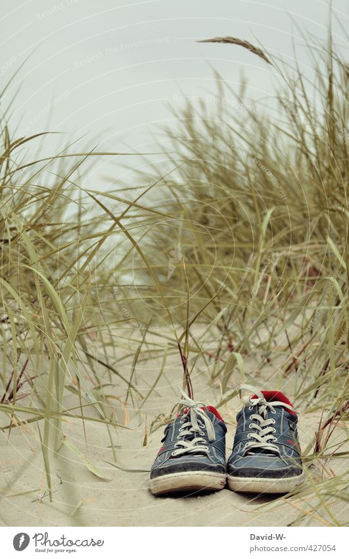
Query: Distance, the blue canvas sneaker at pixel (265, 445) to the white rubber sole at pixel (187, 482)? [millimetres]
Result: 132 millimetres
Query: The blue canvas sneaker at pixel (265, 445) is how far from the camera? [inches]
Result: 50.6 inches
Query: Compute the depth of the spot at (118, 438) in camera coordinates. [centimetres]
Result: 142.8 centimetres
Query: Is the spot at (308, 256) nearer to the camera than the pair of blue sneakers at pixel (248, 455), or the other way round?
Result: the pair of blue sneakers at pixel (248, 455)
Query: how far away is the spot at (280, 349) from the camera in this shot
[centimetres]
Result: 177.4 centimetres
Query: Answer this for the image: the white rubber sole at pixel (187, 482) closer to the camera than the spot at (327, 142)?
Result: yes
